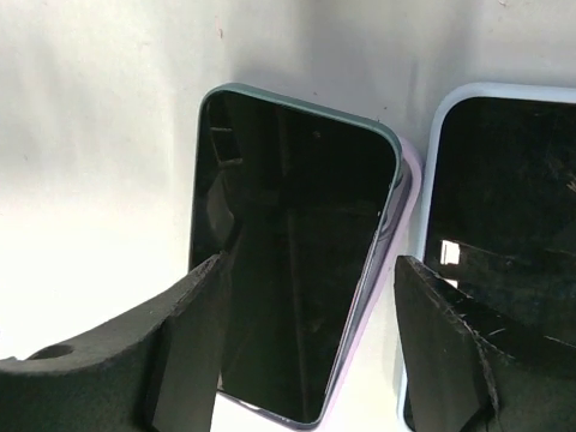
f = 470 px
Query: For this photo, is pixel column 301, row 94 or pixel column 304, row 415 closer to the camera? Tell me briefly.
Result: Pixel column 301, row 94 is closer.
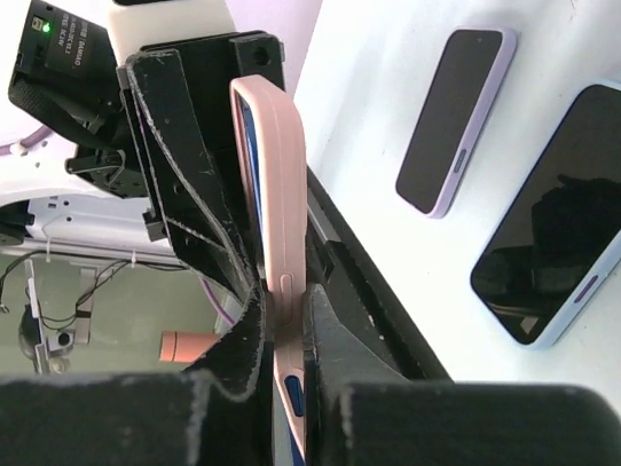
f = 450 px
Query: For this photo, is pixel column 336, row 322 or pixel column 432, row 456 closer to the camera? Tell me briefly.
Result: Pixel column 432, row 456 is closer.
